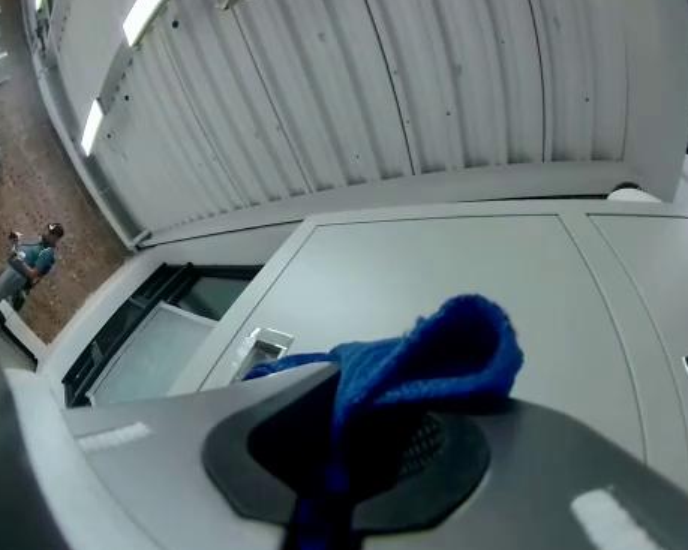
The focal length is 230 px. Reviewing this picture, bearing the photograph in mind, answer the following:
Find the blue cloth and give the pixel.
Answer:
(427, 352)

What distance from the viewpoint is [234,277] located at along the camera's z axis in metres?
2.091

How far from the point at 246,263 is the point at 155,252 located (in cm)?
211.0

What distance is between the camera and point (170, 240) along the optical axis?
96.93 inches

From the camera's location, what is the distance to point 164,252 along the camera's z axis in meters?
2.680

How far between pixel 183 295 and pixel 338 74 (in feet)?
8.338

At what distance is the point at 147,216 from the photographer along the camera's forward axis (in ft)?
9.056

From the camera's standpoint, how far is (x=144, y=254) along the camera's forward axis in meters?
2.749

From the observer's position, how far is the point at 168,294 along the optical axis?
2223 mm

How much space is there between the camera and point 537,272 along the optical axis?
12.3 cm

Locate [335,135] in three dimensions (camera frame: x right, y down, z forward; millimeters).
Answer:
(-59, -814, 1179)

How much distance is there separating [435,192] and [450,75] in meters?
0.585

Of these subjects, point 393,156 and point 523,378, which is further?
point 393,156

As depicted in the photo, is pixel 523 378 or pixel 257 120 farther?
pixel 257 120

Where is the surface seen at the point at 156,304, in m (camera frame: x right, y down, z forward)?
(-2.040, 0.363, 2.089)

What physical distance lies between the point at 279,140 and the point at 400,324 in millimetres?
1556

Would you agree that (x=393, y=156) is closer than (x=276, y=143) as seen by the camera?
Yes

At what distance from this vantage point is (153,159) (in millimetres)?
1854
